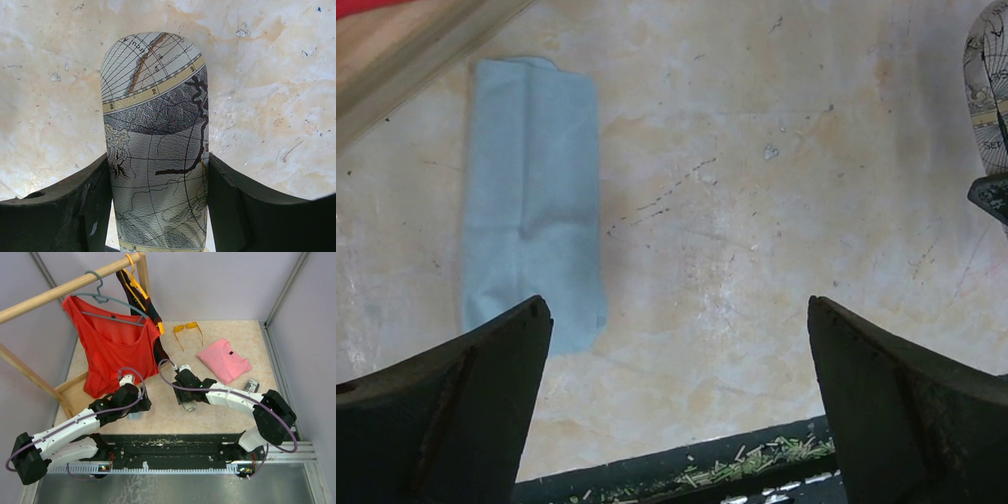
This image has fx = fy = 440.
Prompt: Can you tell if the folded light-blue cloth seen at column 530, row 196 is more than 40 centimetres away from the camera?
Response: No.

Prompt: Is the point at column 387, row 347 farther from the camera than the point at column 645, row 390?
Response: No.

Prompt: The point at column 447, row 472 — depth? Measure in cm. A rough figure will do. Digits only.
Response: 9

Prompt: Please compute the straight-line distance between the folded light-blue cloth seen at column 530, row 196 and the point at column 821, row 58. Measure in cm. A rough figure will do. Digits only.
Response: 17

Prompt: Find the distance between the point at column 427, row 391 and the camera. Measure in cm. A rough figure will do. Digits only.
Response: 8

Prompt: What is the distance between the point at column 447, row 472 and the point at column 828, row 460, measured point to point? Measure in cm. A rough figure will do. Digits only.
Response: 28

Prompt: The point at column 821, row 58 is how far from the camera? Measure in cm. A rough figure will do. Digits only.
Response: 24

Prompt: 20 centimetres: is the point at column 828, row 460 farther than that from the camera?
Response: Yes.

